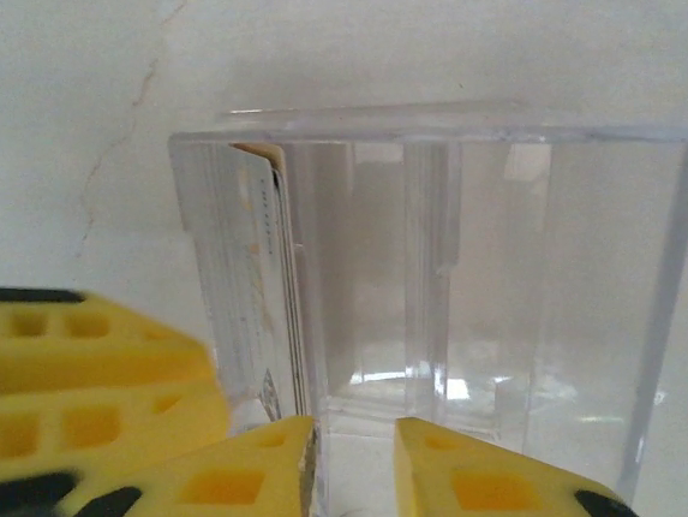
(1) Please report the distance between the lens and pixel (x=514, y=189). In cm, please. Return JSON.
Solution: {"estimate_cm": 13.2}
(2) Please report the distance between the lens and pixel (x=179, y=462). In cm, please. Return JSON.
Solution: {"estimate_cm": 7.0}
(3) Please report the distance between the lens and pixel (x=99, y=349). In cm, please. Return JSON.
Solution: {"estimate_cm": 10.4}
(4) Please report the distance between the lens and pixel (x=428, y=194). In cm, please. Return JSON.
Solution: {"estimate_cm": 13.9}
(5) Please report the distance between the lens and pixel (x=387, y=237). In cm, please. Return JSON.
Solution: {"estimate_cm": 14.7}
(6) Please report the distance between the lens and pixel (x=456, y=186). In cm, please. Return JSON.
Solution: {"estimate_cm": 13.6}
